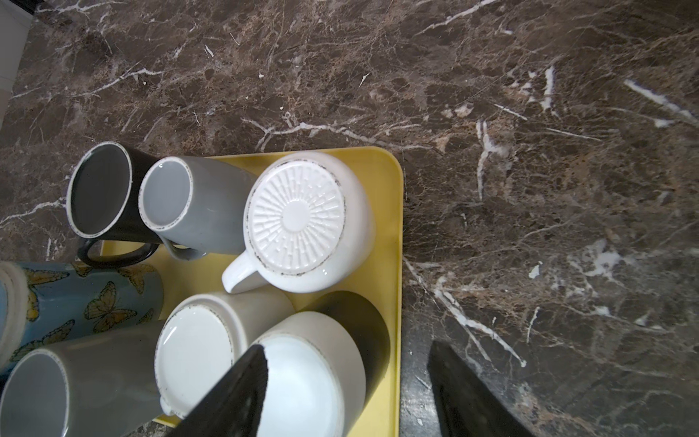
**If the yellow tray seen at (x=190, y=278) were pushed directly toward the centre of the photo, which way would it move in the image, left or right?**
right

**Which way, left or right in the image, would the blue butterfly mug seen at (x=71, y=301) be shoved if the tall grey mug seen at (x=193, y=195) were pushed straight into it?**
left

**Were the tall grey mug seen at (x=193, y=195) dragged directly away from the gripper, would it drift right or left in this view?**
left

